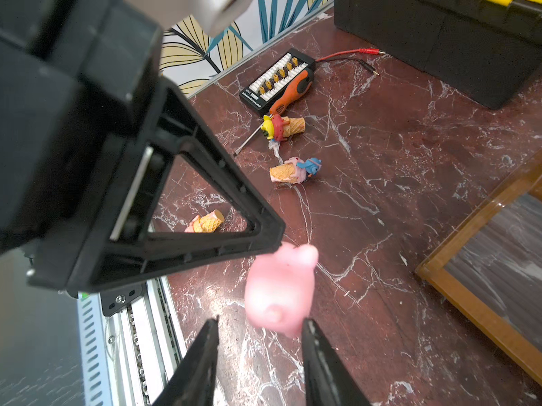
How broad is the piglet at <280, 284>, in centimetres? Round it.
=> 3 cm.
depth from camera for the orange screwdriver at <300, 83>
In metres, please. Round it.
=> 0.40 m.
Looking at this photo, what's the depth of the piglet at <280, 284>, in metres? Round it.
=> 0.10 m.
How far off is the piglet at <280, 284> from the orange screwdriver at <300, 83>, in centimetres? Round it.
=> 38 cm.
